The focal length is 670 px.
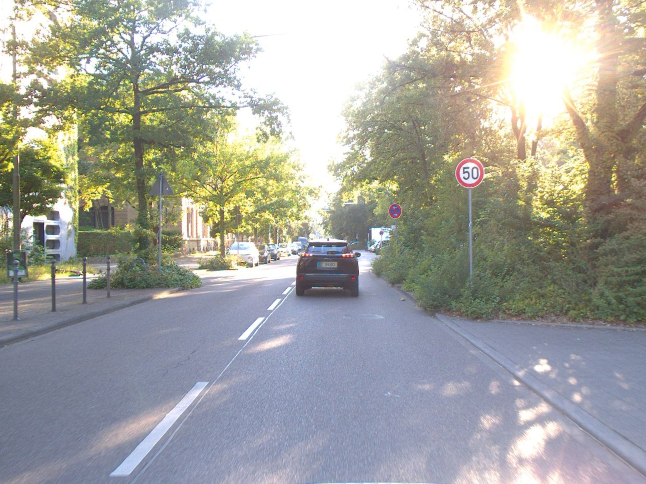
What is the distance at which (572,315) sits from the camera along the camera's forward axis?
11.7m

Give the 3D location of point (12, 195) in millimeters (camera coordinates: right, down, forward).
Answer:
(-12167, -1751, 26573)

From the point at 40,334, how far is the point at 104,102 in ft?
36.3

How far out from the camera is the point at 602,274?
1193 centimetres

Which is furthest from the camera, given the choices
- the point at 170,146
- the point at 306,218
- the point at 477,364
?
the point at 306,218

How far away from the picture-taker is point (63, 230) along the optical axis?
125 feet

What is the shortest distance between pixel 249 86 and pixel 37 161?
34.7 ft

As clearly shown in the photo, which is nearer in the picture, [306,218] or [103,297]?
[103,297]

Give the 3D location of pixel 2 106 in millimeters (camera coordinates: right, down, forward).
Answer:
(-9604, -3869, 20300)

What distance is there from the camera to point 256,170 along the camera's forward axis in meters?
41.7

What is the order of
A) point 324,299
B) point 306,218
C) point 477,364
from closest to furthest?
point 477,364 < point 324,299 < point 306,218

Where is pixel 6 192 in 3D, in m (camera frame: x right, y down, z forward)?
(-12.51, -1.87, 26.84)

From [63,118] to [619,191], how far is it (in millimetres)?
15301

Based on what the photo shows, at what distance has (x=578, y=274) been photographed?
12.6 metres

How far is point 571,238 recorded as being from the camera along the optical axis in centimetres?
1308

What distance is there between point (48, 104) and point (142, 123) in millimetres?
4917

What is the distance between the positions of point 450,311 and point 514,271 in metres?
2.00

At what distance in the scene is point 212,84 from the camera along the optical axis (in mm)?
23580

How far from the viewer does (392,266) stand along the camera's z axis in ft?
82.2

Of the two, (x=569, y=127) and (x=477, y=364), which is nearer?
(x=477, y=364)

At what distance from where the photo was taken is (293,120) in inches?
897

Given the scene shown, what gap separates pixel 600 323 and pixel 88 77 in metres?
20.0

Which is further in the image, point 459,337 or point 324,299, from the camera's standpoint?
point 324,299
